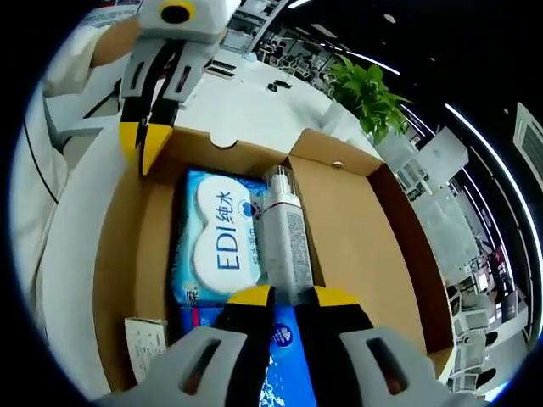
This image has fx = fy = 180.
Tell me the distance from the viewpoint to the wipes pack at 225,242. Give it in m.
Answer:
0.132 m
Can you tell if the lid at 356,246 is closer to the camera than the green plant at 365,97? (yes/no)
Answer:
Yes
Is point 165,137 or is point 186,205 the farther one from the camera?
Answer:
Point 186,205
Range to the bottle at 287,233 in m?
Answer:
0.131 m
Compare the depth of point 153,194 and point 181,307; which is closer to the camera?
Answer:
Point 181,307
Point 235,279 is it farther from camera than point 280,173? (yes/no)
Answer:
No
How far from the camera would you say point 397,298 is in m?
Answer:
0.149 m
